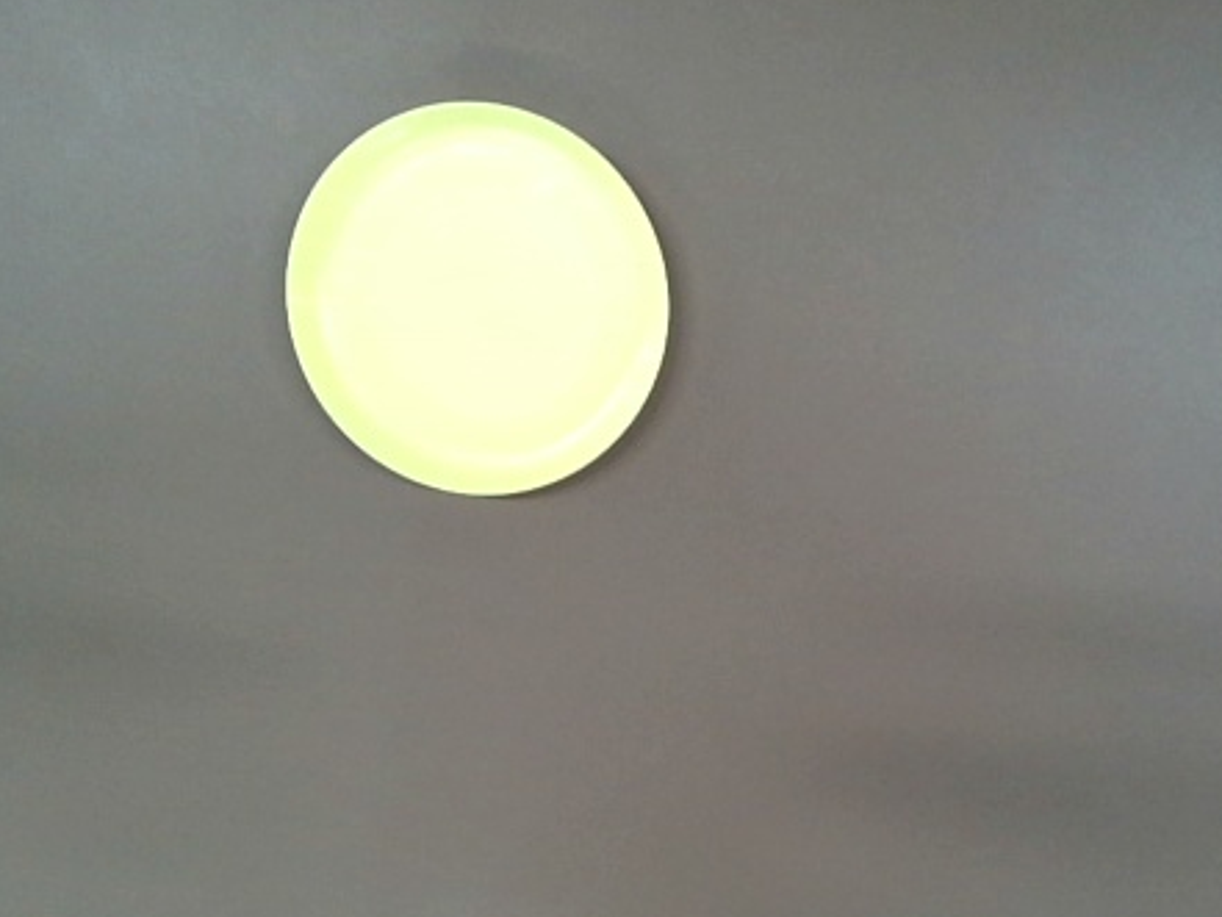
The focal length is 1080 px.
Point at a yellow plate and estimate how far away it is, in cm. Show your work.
Location: (475, 259)
Endpoints: (476, 103), (476, 494)
Size in pixels = 494 - 103 = 391 px
Actual size ≈ 18.6 cm
Depth = focal length · actual size / size in pixels = 1080 · 18.6 / 391 = 51.4 cm
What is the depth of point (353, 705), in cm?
59.3
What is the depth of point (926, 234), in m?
0.533
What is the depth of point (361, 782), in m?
0.606
